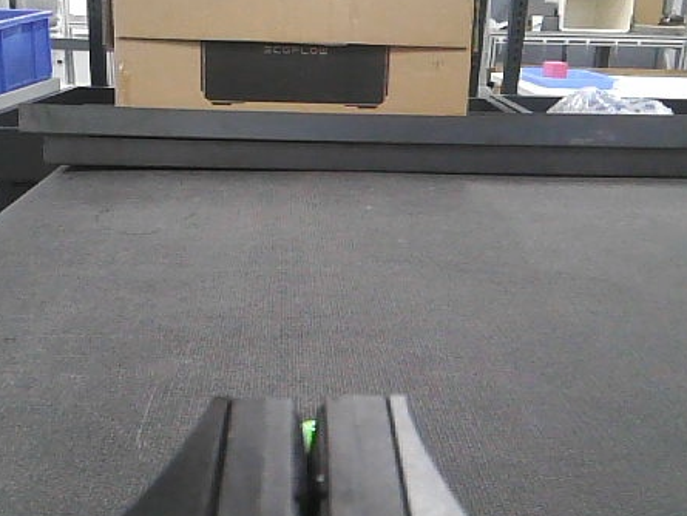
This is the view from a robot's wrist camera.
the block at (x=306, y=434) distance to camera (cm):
10
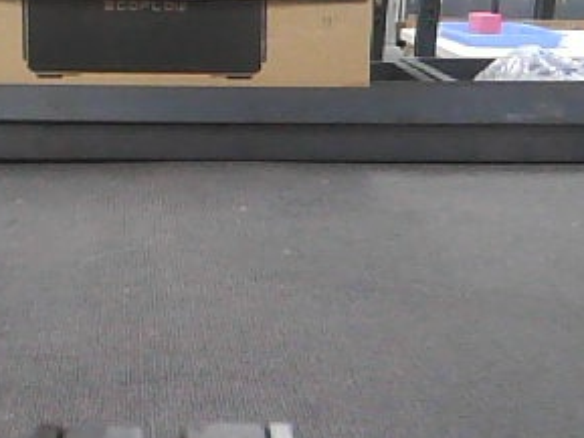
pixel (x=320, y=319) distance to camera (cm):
61
